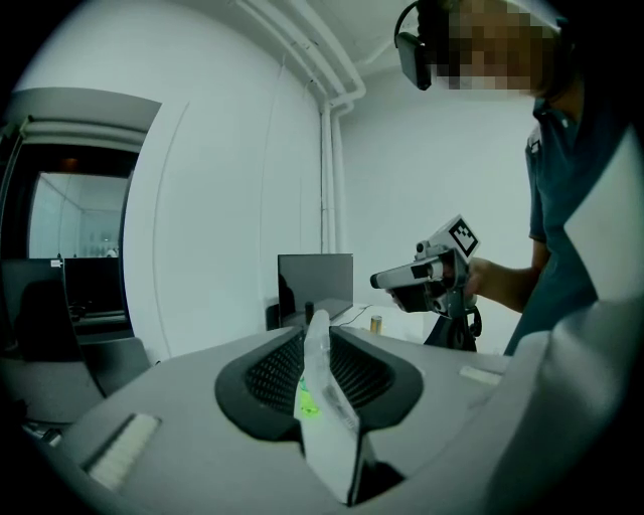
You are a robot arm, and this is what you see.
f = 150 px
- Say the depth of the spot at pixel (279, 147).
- 783 mm from the camera.
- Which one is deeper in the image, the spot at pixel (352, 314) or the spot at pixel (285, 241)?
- The spot at pixel (352, 314) is deeper.
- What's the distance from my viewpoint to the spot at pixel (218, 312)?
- The depth is 509 mm.
